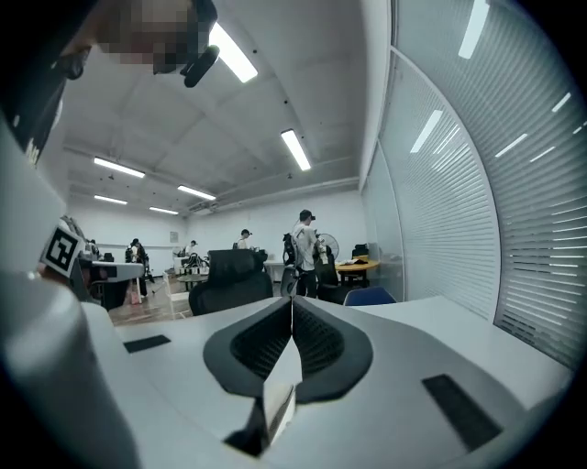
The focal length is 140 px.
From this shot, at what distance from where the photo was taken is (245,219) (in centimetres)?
490.2

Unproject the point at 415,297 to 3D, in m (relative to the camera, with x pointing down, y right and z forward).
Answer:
(0.604, 1.087, 0.948)

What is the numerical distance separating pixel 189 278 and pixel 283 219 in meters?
3.073

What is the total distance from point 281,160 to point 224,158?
1602 mm

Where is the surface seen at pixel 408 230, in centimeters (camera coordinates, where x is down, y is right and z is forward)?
(-0.1, 106.3, 108.3)

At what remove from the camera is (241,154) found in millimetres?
3291

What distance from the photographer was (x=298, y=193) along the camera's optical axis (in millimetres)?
4286

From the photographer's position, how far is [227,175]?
4107 millimetres

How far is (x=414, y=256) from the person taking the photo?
0.998 metres

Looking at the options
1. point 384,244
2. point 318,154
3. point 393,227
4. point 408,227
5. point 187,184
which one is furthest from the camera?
point 187,184

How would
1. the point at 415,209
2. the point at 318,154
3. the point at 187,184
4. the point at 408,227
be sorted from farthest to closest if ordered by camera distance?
the point at 187,184
the point at 318,154
the point at 408,227
the point at 415,209

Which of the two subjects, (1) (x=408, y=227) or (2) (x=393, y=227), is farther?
(2) (x=393, y=227)

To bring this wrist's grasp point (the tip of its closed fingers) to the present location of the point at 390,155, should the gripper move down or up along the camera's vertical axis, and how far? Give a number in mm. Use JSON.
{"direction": "up", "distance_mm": 855}

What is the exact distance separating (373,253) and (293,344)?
9.320ft

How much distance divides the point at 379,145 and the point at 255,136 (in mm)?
2617

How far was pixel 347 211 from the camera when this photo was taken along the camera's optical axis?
3.795m

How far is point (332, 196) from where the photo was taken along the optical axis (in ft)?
12.957

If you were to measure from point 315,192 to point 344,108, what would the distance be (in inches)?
94.72

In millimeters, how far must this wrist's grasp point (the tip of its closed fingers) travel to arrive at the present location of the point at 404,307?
874

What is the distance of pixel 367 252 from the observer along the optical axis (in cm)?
341.0

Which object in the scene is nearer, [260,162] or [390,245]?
[390,245]

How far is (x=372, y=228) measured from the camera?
2.643m

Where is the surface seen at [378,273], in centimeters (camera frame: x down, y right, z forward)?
(81.8, 159.3, 234.9)

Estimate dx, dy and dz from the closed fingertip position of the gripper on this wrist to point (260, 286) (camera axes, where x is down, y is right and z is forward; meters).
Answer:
(0.274, -0.190, 0.663)

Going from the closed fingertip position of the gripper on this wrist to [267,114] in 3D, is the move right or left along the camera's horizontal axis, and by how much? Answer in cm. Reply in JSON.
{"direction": "left", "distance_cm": 52.0}

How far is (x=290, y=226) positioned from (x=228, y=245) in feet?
8.584

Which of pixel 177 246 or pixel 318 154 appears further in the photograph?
pixel 177 246
